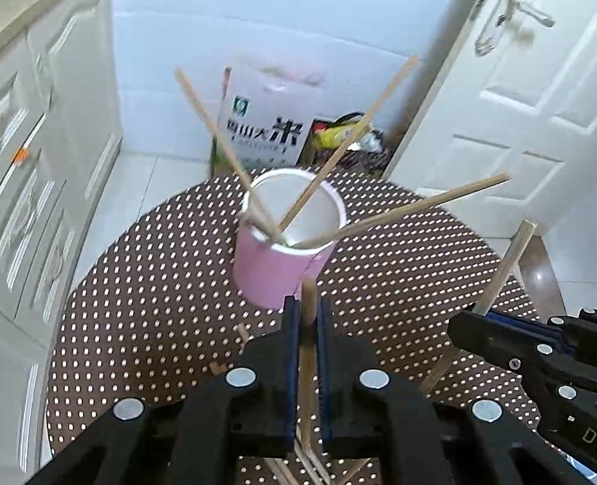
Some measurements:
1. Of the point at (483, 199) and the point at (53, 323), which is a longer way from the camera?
My answer is the point at (483, 199).
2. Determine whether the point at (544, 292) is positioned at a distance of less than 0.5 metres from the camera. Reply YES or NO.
NO
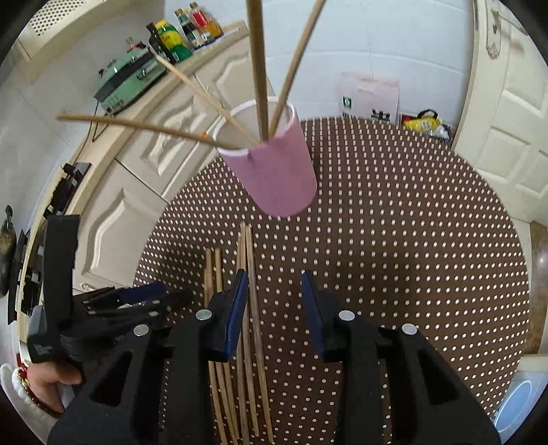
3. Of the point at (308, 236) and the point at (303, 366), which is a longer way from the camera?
My answer is the point at (308, 236).
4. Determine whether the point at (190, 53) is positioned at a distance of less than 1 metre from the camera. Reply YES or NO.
YES
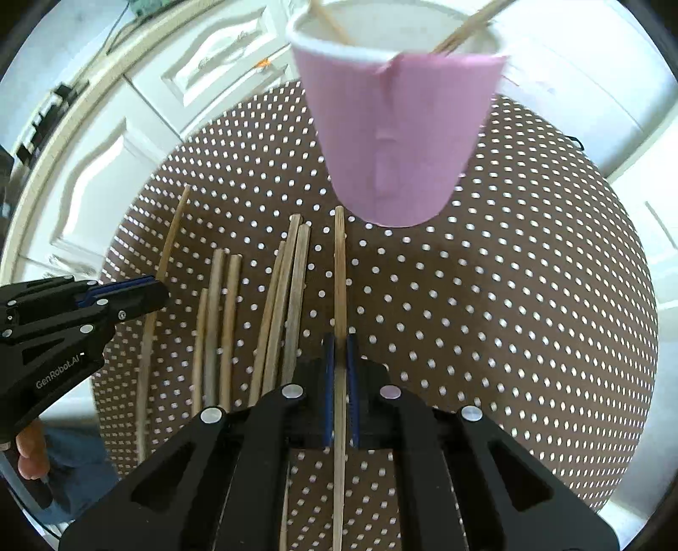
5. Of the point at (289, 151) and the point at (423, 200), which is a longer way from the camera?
My answer is the point at (289, 151).
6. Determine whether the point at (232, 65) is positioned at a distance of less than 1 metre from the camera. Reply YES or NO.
YES
